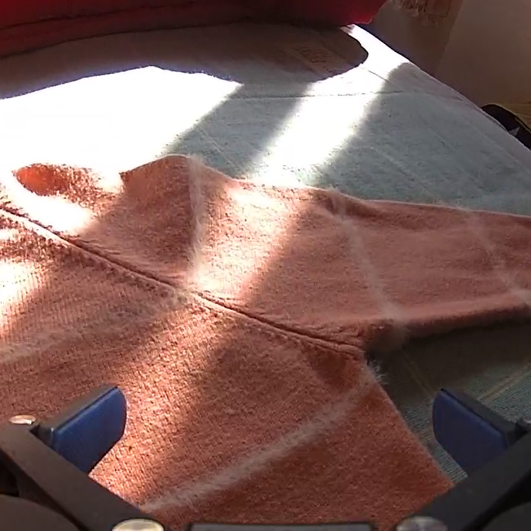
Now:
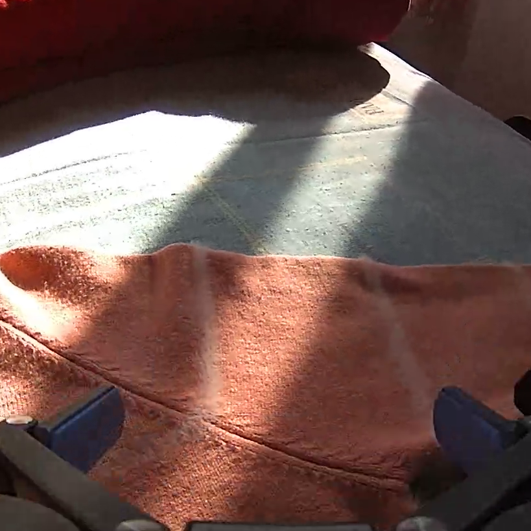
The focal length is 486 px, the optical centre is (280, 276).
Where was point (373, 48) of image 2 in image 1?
[355, 29]
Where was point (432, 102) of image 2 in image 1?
[406, 78]
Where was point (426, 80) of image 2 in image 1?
[403, 61]
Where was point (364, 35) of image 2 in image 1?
[347, 17]
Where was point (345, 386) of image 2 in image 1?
[311, 278]
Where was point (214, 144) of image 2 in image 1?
[205, 96]
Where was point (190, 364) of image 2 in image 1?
[181, 252]
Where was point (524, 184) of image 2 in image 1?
[484, 151]
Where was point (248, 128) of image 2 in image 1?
[236, 85]
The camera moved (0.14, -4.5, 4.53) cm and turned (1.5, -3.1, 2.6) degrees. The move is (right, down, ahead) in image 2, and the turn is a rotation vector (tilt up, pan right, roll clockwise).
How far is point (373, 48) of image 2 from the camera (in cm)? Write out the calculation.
Match in image 1: (355, 29)
Lens distortion: too large to triangulate
Estimated depth ≈ 74.1 cm
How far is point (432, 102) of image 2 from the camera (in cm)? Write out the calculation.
Match in image 1: (406, 78)
Lens distortion: too large to triangulate
Estimated depth ≈ 57.9 cm
